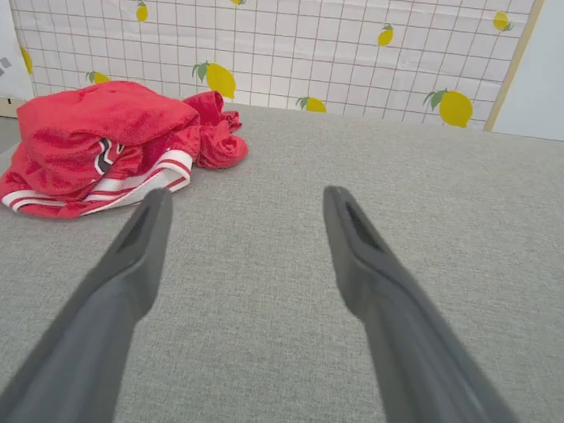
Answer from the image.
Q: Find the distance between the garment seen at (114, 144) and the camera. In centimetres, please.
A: 28.4 cm.
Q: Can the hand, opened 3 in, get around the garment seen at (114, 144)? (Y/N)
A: N.
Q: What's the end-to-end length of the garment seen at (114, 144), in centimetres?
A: 21.8 cm.
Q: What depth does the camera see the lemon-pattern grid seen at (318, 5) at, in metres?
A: 0.866 m.
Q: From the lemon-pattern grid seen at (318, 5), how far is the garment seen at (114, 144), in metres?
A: 0.735 m.
